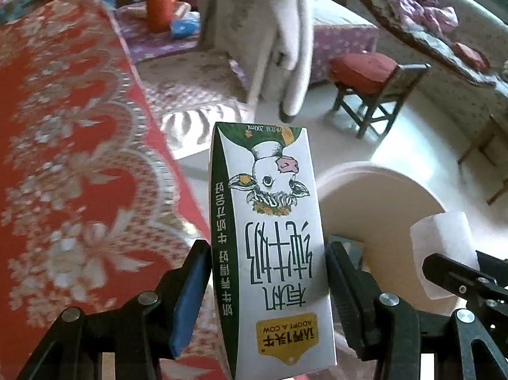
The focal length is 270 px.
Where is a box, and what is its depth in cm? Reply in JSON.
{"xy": [272, 299], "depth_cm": 10.0}
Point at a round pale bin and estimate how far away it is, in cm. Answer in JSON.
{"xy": [370, 204], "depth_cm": 42.4}
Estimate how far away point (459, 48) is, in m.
1.541
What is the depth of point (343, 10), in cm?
154.3
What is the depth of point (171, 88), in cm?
76.5
